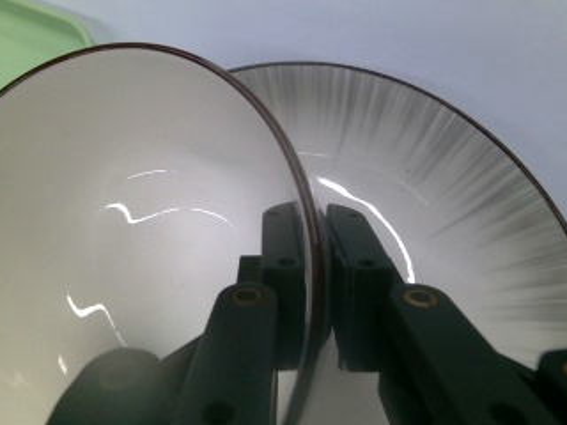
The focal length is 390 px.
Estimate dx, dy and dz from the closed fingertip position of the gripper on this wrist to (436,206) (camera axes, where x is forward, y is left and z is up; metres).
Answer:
(0.021, -0.046, 0.009)

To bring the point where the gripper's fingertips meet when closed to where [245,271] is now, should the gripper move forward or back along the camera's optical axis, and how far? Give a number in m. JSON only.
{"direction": "back", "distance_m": 0.031}

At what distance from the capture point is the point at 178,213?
0.479ft

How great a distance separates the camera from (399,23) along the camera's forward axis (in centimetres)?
16.5

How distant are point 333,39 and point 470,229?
0.324 ft

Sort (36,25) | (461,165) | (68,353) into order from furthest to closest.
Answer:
(36,25) > (68,353) > (461,165)

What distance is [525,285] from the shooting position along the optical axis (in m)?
0.12

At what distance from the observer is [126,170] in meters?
0.14

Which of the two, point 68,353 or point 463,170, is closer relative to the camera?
point 463,170

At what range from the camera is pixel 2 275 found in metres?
0.14

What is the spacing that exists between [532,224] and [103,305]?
15.8 cm

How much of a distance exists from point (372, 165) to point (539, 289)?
2.56 inches

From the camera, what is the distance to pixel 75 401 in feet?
0.16

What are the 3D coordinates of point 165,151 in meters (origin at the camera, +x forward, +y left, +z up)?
(0.131, 0.040, 0.021)

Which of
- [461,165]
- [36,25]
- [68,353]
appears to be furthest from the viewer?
[36,25]

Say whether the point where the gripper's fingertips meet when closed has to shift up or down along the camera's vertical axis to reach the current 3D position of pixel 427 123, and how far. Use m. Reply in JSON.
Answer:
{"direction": "up", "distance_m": 0.036}

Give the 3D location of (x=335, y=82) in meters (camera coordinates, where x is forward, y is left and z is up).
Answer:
(0.134, -0.018, 0.045)

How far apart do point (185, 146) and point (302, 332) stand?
7.7cm

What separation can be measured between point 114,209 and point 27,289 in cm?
4.4

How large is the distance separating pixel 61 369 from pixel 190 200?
0.08m

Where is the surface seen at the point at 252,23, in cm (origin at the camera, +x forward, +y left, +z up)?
(17.8, 1.4, 8.8)

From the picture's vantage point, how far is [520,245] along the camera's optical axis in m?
0.12

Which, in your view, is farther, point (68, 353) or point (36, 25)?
point (36, 25)

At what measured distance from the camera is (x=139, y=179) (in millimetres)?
143

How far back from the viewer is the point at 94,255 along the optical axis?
0.15 metres

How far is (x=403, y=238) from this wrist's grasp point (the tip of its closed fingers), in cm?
4.7
